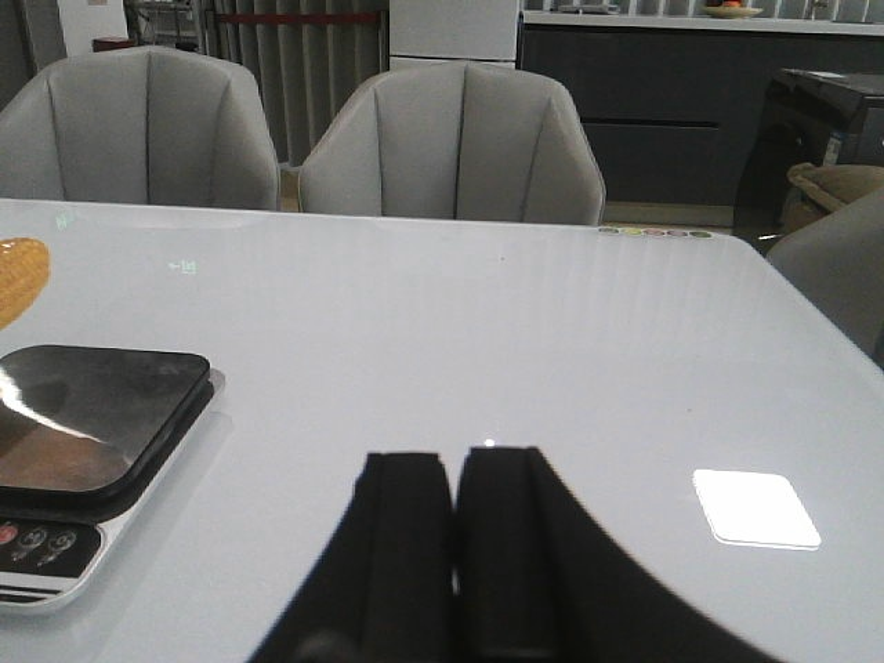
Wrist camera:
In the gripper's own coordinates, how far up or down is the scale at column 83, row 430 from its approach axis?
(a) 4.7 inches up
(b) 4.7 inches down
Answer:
b
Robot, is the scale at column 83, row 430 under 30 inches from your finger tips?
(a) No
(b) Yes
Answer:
b
